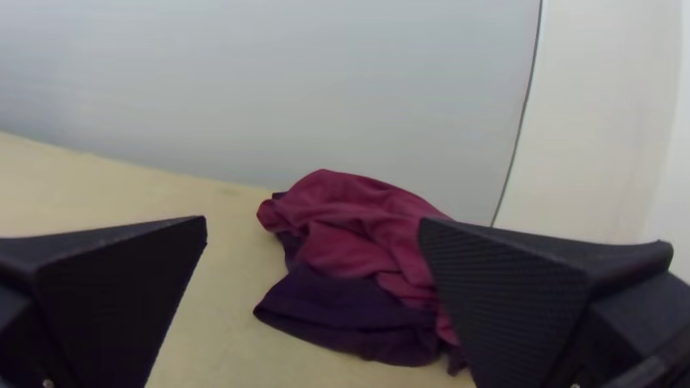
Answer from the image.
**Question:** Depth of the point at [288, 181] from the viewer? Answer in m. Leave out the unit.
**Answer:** 0.630

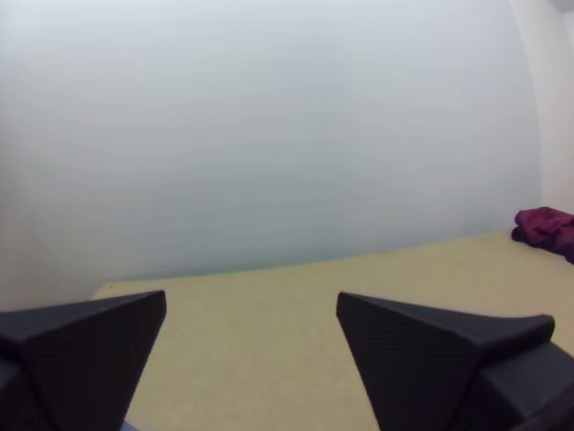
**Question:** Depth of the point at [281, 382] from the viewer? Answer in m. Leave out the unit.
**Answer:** 0.226

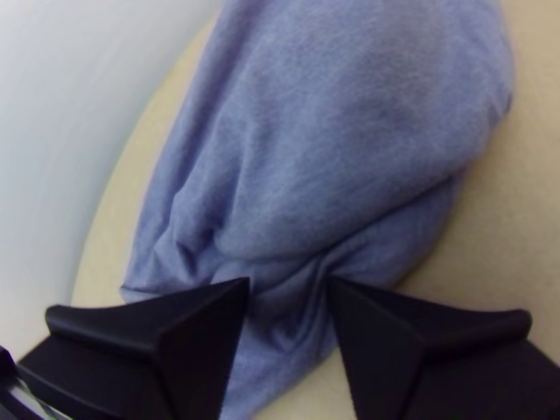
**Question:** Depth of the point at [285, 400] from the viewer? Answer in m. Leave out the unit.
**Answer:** 0.111

